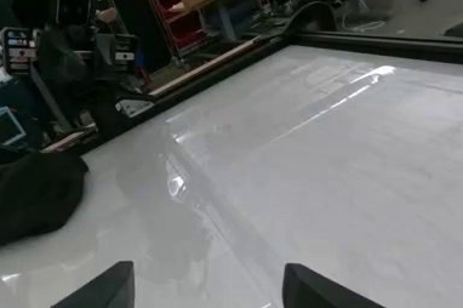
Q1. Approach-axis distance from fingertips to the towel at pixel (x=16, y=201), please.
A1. 0.364m in the pointing direction.

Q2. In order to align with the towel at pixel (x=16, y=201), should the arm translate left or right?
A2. I'd say left.

